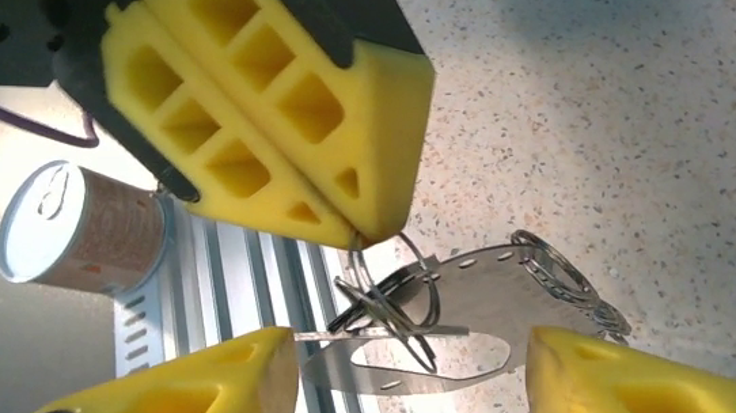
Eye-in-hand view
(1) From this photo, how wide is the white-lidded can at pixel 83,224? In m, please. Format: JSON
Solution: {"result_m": 0.072}
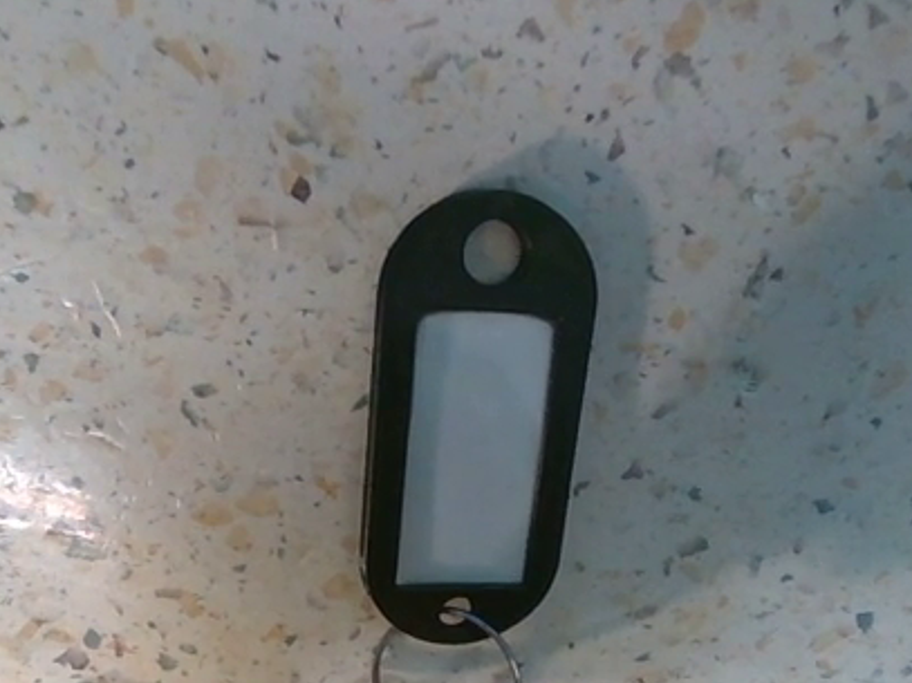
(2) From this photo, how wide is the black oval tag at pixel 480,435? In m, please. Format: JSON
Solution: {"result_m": 0.022}
